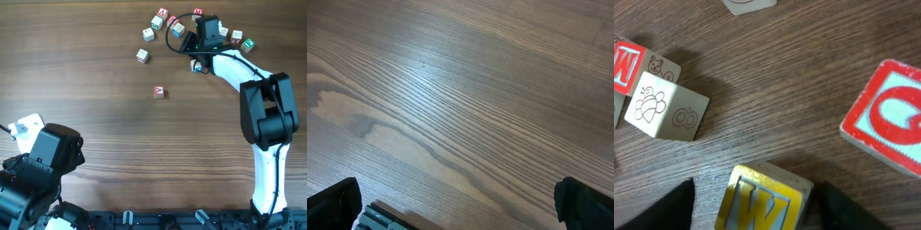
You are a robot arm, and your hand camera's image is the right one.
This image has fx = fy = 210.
What is the true 3D distance from point (800, 90) to the yellow cube at (765, 205) (centimetres)? Reply in plain English.
Answer:
The segment joining point (800, 90) and the yellow cube at (765, 205) has a length of 6.1 centimetres.
What is the distance between the camera and the yellow cube at (765, 205) (centimetres)? Reply in plain English.
Answer:
From where the picture was taken, the yellow cube at (765, 205) is about 7.9 centimetres away.
Not the pixel distance, the real one: how far is point (668, 27) from point (830, 14) (centimetres)? Reply in plain English.
Answer:
distance from point (668, 27) to point (830, 14) is roughly 12.0 centimetres
I'd like the distance from the camera to point (668, 27). (Unit: centimetres) Reply in plain English.
Answer:
Point (668, 27) lies at roughly 15.8 centimetres from the camera.
How far is point (841, 132) from where the picture was taken (centimetres)? Reply in plain English.
Answer:
From where the picture was taken, point (841, 132) is about 7.9 centimetres away.
From where this photo was taken, how far away is the bee at (666, 105) (centimetres)? Reply in plain English.
Answer:
The camera is separated from the bee at (666, 105) by 10.6 centimetres.
the depth at point (640, 47) (centimetres)? Reply in plain English.
Answer:
The distance from the camera to point (640, 47) is 12.3 centimetres.
